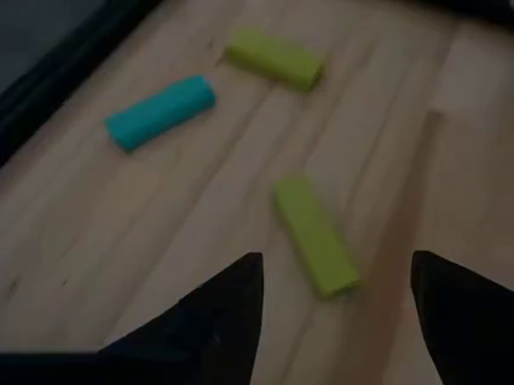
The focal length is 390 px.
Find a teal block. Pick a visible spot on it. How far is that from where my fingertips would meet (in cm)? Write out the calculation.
Where the fingertips would meet: at (338, 268), depth: about 11.0 cm
Teal block: at (160, 111), depth: about 26.9 cm
Forward = object depth - fingertip depth = 26.9 - 11.0 = 15.9 cm
Right of the fingertips: about -10.8 cm
Down from the fingertips: about -7.9 cm
Total distance = sqrt(forward^2 + right^2 + down^2) = sqrt(15.9^2 + (-10.8)^2 + (-7.9)^2) = 20.8 cm
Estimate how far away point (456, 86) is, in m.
0.305
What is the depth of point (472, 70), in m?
0.314
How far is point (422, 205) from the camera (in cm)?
25.4
